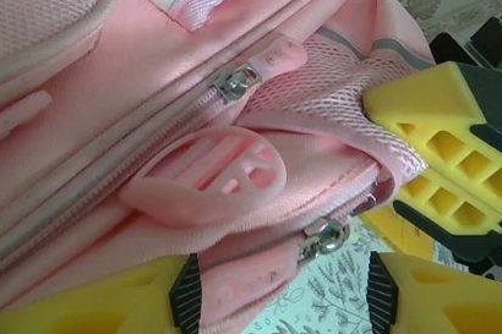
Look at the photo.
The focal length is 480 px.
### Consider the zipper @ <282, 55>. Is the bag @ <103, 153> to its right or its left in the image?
Left.

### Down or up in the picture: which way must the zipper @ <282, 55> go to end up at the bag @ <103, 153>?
Down.

